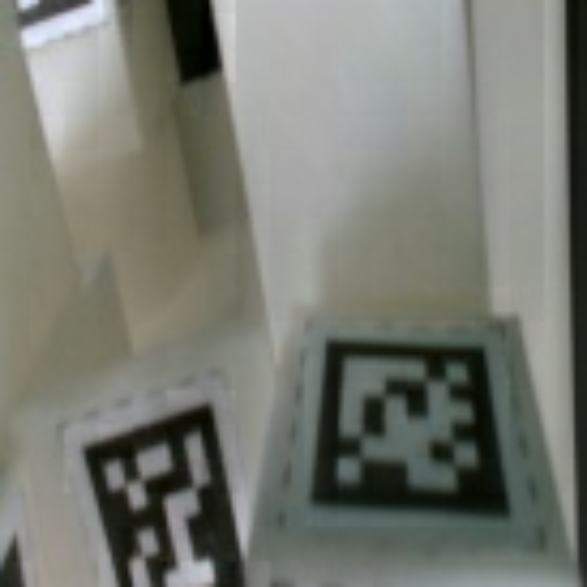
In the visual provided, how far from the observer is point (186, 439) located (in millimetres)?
101

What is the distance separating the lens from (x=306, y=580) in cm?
6.2

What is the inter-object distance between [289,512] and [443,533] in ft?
0.049

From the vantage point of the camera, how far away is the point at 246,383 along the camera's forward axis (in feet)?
0.323

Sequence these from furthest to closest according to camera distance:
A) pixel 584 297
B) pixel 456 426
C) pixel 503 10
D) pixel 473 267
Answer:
pixel 584 297 > pixel 503 10 > pixel 473 267 > pixel 456 426

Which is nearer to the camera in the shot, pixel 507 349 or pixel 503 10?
pixel 507 349

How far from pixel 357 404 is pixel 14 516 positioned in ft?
0.183

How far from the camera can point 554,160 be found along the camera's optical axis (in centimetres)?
15.7

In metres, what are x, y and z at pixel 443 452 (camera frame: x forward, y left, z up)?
(0.070, -0.016, -0.009)

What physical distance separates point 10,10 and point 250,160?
0.171 feet

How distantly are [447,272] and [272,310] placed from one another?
0.082ft

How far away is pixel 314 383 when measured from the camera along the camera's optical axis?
0.254 feet

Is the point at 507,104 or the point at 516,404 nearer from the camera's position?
the point at 516,404

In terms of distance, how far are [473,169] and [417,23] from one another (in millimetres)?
14

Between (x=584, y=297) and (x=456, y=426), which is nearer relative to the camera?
(x=456, y=426)

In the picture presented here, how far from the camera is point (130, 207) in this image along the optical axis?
175mm

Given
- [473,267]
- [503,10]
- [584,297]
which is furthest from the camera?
[584,297]

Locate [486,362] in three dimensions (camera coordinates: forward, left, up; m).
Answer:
(0.080, -0.023, -0.005)

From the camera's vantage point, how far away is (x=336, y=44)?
3.40 inches

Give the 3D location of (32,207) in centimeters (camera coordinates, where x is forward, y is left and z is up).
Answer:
(11.9, 4.4, 0.8)

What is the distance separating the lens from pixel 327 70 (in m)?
0.087

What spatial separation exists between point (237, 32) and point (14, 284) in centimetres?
4.7

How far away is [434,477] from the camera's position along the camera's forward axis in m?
0.068
